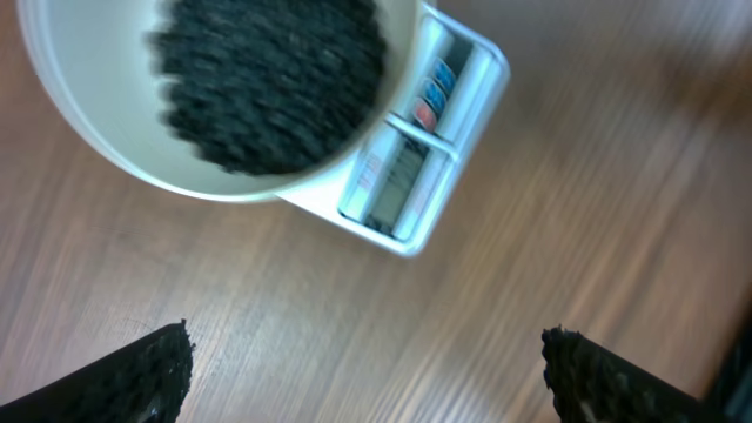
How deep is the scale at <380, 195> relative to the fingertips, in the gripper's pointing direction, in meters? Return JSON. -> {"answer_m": 0.16}
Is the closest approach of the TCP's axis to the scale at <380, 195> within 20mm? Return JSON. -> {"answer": false}
